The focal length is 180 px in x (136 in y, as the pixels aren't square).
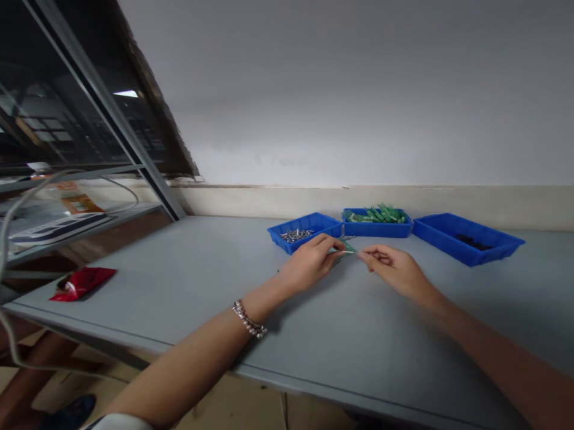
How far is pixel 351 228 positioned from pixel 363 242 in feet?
0.160

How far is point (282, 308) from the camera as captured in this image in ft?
0.896

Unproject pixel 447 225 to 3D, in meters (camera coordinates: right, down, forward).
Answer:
(0.356, 0.031, 0.371)

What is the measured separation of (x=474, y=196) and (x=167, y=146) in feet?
2.673

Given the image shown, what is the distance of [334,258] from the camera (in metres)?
0.269

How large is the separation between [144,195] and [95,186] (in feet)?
0.876

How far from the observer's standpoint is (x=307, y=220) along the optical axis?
463 mm

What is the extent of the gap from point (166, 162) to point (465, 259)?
828 mm

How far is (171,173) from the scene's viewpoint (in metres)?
0.638

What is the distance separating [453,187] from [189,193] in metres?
0.743

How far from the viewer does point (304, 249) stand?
25.5 centimetres

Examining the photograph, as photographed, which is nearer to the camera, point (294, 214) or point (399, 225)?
point (399, 225)

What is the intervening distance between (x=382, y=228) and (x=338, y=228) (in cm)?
9.7

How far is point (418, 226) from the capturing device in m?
0.379

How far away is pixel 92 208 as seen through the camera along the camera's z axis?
0.625m

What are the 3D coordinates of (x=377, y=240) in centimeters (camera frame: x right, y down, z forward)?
(20.6, 7.7, 39.8)

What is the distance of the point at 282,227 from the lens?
432 mm

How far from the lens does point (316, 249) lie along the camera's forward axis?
24.7 cm

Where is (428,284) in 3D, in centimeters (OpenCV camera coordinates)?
(16.8, 11.0, 20.5)
